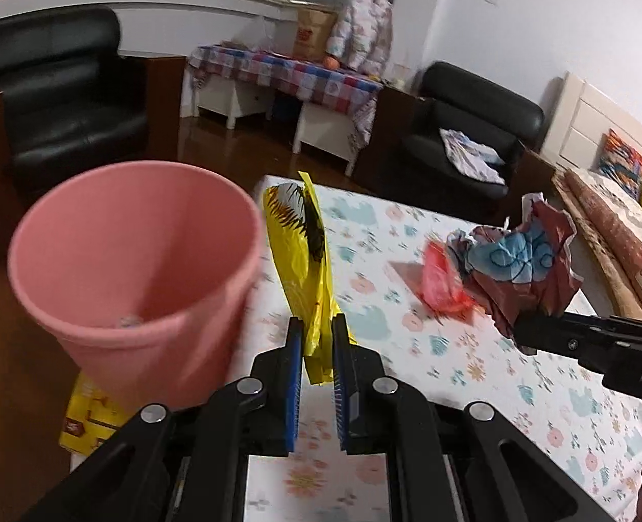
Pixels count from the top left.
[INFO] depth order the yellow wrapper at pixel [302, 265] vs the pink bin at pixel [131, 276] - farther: The pink bin.
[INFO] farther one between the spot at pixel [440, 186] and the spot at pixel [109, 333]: The spot at pixel [440, 186].
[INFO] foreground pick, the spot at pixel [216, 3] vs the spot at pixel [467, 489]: The spot at pixel [467, 489].
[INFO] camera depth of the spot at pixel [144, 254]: 33.6 centimeters.
